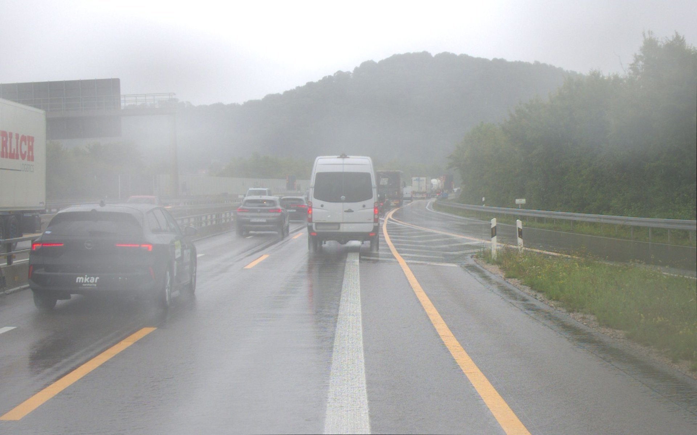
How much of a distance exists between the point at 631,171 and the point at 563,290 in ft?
137

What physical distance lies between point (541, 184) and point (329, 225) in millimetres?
46884

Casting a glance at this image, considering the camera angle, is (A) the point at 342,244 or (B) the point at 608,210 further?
(B) the point at 608,210

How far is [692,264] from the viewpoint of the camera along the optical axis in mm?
21918

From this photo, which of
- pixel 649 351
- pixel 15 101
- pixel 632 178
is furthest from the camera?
pixel 632 178

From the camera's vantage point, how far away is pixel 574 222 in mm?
56357

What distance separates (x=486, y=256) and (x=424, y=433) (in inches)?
956

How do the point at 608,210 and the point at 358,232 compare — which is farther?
the point at 608,210

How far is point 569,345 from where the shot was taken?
42.8 ft

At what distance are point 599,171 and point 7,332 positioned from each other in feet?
161

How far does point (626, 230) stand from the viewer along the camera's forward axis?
48.9m

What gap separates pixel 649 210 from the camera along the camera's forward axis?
55.5 metres

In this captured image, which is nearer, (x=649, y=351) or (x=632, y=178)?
(x=649, y=351)

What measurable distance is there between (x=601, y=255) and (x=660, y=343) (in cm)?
1324

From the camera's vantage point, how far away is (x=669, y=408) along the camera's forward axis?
8934mm

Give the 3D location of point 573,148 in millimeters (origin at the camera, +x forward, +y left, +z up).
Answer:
(71495, -13063, 3713)

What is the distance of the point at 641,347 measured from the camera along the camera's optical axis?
519 inches

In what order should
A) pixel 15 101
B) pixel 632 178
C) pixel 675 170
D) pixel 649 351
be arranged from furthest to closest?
pixel 632 178 → pixel 675 170 → pixel 15 101 → pixel 649 351

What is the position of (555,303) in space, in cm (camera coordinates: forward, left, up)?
(1848, -312, -134)

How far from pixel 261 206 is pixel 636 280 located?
2570 centimetres

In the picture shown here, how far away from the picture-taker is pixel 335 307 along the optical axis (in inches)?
1309

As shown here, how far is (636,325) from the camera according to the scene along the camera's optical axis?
14.6 metres

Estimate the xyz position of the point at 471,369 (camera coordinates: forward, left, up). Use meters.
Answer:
(11.15, -1.13, -1.39)
